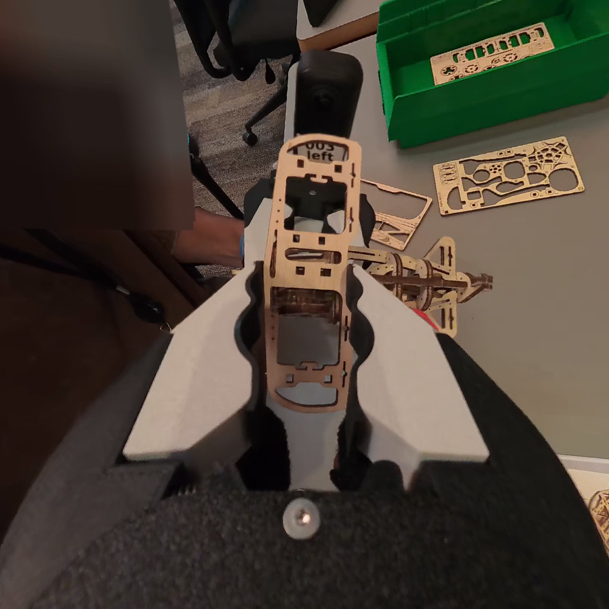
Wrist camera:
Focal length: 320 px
What depth does the camera see the spot at (82, 555) at in meters?
=> 0.047 metres
Quick one: depth of the spot at (198, 408) in meters?
=> 0.072 metres
Checking: how far is the spot at (197, 14) from my camera right now in meters?
=> 1.033 metres
Tell me how far into the scene the spot at (293, 0) sits, measured from the camera. I need it in meters.
=> 1.013 metres
Give the depth of the spot at (525, 85) relative to the camera. I need it in meters.
=> 0.395 metres
Depth estimate for the spot at (165, 308), please. I need it in meters.
=> 0.397 metres
What's the camera's distance to the spot at (477, 324) in meters?
=> 0.379 metres
If you measured straight from the spot at (477, 324) to the spot at (293, 0) with a ruler, what would you get in meters?
=> 1.215 metres
